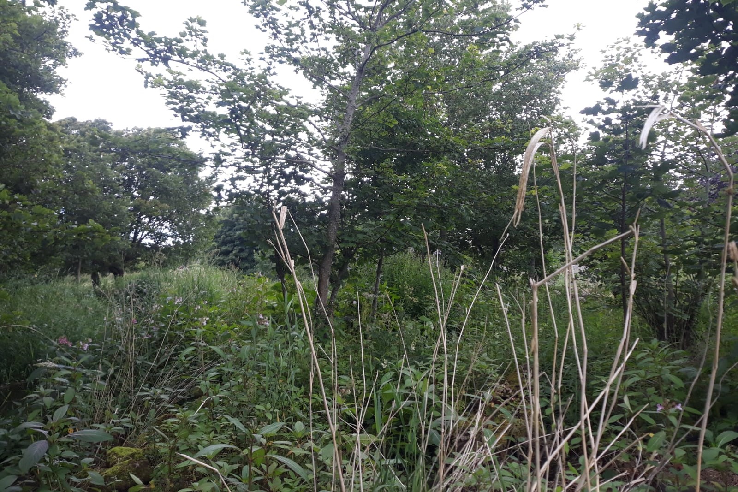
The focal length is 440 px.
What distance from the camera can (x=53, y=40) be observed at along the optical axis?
895cm

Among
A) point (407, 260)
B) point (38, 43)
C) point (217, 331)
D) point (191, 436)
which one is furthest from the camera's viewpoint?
point (38, 43)

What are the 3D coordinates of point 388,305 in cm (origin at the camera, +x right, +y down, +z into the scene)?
(18, 55, 401)

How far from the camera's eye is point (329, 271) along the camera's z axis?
12.6 feet

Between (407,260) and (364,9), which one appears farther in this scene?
(407,260)

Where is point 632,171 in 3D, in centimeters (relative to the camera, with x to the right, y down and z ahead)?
(141, -40, 235)

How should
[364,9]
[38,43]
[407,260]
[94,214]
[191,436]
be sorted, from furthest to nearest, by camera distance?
[94,214] → [38,43] → [407,260] → [364,9] → [191,436]

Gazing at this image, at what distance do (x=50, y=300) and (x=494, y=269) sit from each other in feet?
19.5

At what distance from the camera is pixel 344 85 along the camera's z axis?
13.9 ft

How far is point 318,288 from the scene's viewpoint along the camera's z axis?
3.89m

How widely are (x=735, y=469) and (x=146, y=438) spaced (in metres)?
2.48

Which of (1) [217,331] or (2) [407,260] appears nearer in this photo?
(1) [217,331]

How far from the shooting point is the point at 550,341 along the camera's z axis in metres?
2.66

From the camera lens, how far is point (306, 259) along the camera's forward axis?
3945mm

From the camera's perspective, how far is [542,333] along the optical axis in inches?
118

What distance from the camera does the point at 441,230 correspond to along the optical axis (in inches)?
249

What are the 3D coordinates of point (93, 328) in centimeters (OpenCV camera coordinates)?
(-250, 75, 397)

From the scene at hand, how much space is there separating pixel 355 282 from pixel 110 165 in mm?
10387

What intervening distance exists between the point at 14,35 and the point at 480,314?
9.53 meters

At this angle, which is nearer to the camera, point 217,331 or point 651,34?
point 651,34

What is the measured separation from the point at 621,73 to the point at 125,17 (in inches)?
143

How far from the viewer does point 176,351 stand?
361cm

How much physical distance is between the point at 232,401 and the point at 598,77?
3.39 meters
